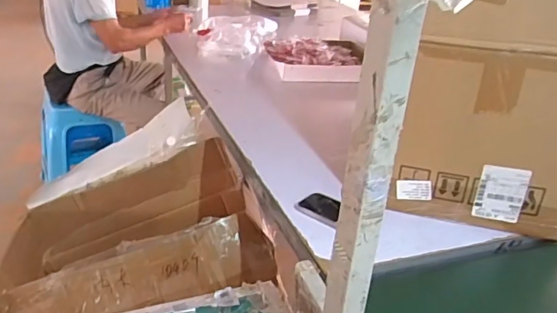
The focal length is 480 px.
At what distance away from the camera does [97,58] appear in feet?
6.111

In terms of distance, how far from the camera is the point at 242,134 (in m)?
1.209

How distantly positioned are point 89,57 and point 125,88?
0.177 meters

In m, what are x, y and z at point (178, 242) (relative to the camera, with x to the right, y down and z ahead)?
(-0.238, 0.203, 1.136)

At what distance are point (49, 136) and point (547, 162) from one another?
176.5cm

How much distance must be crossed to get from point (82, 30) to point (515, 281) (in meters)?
1.591

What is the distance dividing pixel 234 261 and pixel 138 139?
1.735ft

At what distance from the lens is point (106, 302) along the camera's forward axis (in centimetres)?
110.8

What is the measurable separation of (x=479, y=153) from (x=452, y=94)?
4.73 inches

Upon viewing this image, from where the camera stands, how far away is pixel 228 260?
45.28 inches

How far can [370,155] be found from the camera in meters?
0.471

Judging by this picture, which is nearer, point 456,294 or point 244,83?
point 456,294

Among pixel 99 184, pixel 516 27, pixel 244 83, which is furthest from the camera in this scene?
pixel 244 83

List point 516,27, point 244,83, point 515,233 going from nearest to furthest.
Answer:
point 516,27 < point 515,233 < point 244,83

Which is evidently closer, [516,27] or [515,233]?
[516,27]

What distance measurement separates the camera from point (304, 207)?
36.34 inches

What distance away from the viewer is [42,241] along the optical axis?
4.696 ft

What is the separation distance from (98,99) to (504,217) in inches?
59.76

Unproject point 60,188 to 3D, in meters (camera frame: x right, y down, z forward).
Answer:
(-0.648, 0.095, 1.403)

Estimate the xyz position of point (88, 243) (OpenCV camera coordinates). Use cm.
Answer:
(-60.2, 27.6, 150.7)

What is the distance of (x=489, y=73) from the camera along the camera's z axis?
31.30 inches

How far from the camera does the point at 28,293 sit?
3.541ft

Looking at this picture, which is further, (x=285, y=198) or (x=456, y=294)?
(x=285, y=198)
